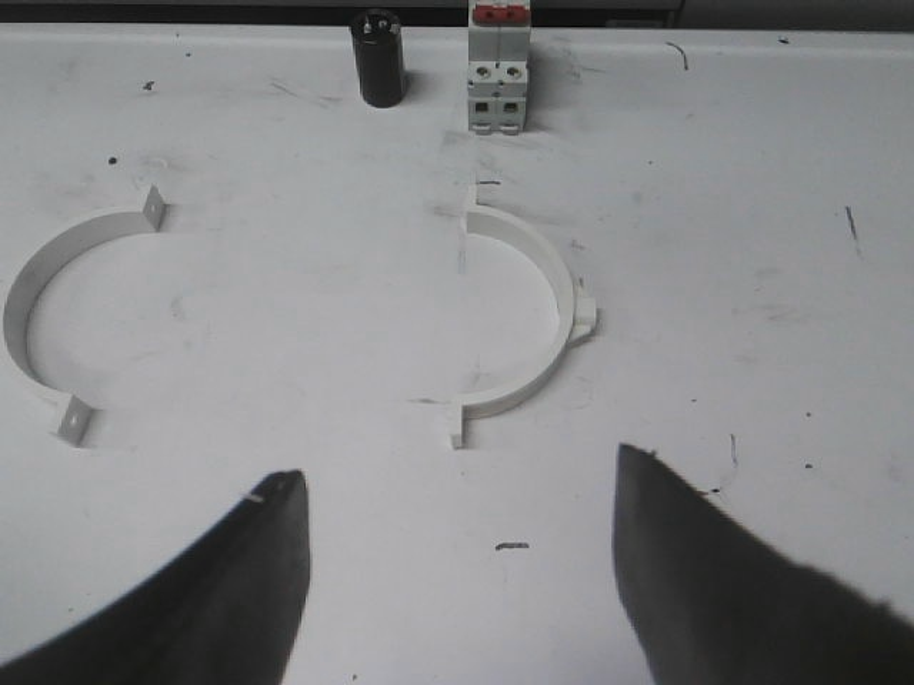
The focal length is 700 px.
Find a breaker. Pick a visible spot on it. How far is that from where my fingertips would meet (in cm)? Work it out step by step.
Where the fingertips would meet: pixel (470, 518), depth: about 11.7 cm
Breaker: pixel (500, 27), depth: about 39.5 cm
Ahead = object depth - fingertip depth = 39.5 - 11.7 = 27.8 cm
Right of the fingertips: about 2.4 cm
Down from the fingertips: about -19.9 cm
Distance = sqrt(ahead^2 + right^2 + down^2) = sqrt(27.8^2 + 2.4^2 + (-19.9)^2) = 34.3 cm
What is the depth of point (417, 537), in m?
0.332
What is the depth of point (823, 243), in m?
0.403
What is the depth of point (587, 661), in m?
0.305
